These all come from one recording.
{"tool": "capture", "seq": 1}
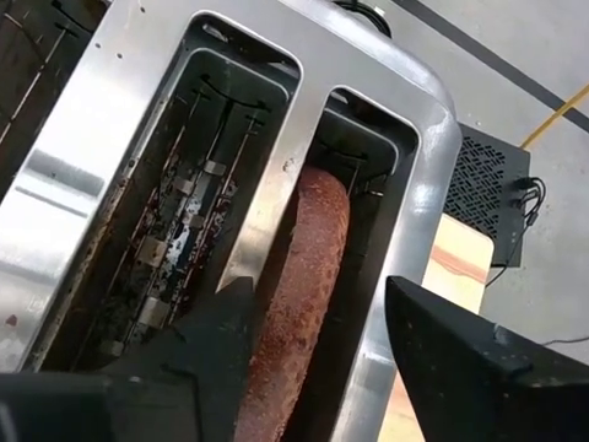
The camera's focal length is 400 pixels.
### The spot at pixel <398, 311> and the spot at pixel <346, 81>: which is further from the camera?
The more distant is the spot at pixel <346, 81>.

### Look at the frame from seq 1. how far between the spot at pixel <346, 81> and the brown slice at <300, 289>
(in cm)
I'd say 6.8 cm.

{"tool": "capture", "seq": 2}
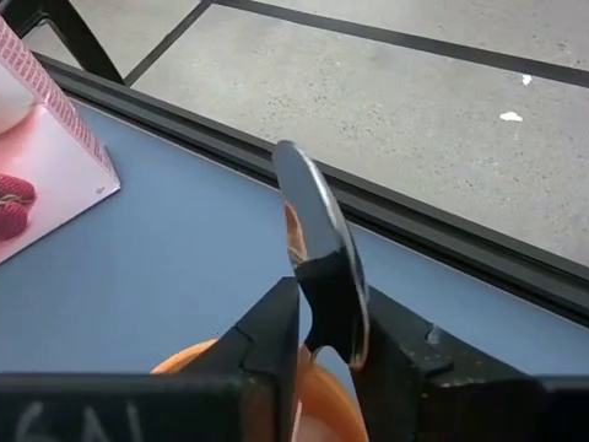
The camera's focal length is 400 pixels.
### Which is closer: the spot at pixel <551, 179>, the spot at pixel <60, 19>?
The spot at pixel <60, 19> is in front.

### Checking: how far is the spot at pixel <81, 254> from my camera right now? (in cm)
Maybe 26.0 cm.

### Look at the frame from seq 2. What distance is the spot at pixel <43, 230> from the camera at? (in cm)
Estimated at 26.7 cm.

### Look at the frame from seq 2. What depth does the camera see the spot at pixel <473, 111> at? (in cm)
Around 123.0 cm.

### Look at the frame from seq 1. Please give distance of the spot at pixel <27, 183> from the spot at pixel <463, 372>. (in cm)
approx 10.2 cm

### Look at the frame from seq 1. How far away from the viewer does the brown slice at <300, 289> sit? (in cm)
Estimated at 11.1 cm.

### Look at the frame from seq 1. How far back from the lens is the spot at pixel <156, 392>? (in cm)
Around 4.4 cm.

